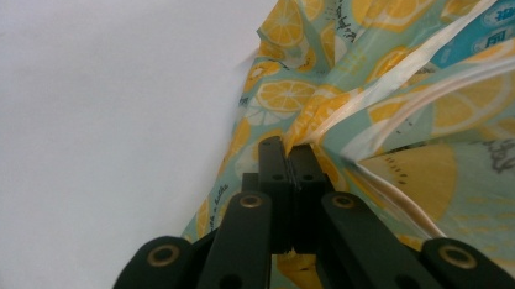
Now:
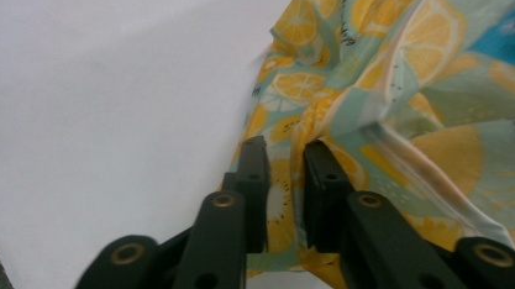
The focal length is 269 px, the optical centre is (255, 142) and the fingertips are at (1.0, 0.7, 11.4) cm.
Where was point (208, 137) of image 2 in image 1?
[195, 147]
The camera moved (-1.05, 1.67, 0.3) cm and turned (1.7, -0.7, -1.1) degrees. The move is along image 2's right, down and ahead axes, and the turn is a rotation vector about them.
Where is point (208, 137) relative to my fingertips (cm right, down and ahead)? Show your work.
Same point in image 1: (195, 147)
Lens distortion: small
Corrected for the turn = (195, 147) rotated by (-1.7, 0.7, 1.1) degrees = (198, 154)
Disparity in y = 154 - 137 = 17 px
Pixels from centre = 154 - 142 = 12 px
Depth = (focal length · move down - pixels from centre · move ahead) / disparity = (269 · 1.67 - 12 · 0.3) / 17 = (449.23 - 3.6) / 17 = 445.63 / 17 = 26.2 cm
Right of the camera = (x - centre x) · depth / focal length = (208 - 255) · 26.2 / 269 = -4.6 cm
Down from the camera = (y - centre y) · depth / focal length = (137 - 142) · 26.2 / 269 = -0.5 cm
From the fingertips = (right, down, depth) - fingertips = (-4.6, -0.5, 26.2) - (1.0, 0.7, 11.4) = (-5.6, -1.2, 14.8) cm
If I closed now, would that point be between the fingertips? no
